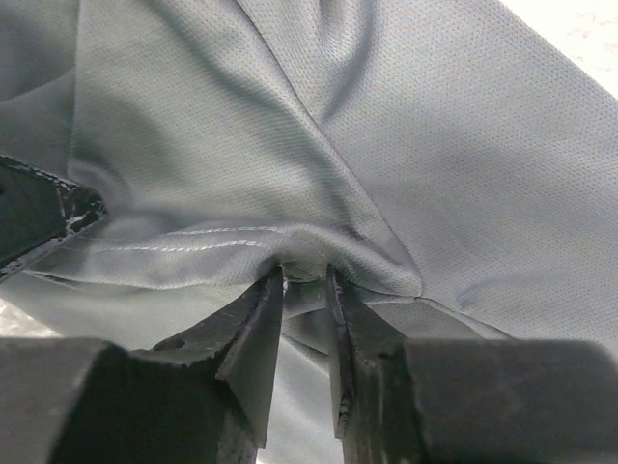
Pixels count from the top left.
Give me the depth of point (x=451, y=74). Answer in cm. 12.9cm
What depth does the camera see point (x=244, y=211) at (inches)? 6.0in
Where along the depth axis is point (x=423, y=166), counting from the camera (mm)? 138mm
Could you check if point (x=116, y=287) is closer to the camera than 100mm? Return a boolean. false
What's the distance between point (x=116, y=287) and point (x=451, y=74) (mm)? 164mm
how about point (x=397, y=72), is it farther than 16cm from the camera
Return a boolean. false
